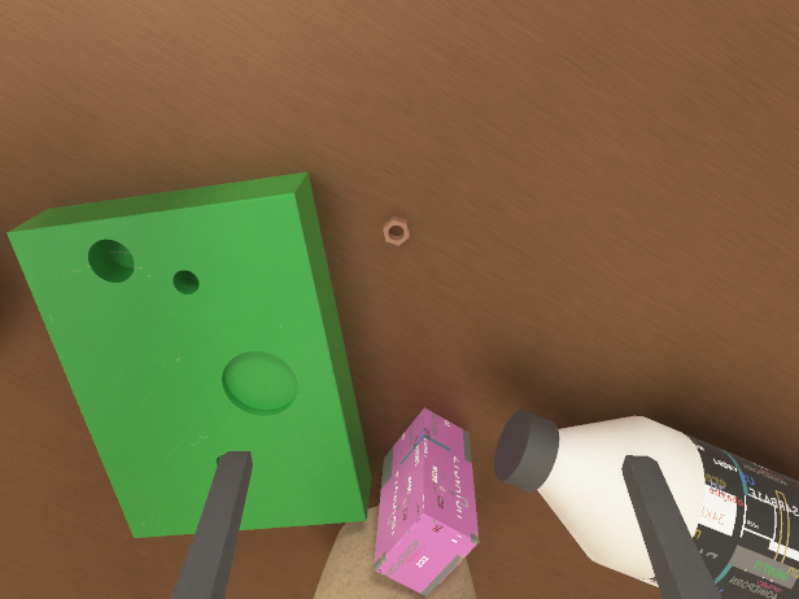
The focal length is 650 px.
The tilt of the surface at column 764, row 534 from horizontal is 40°.
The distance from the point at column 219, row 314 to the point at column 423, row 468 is 0.101 meters.
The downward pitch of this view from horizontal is 64°.
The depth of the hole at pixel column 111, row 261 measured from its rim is 0.015 meters.
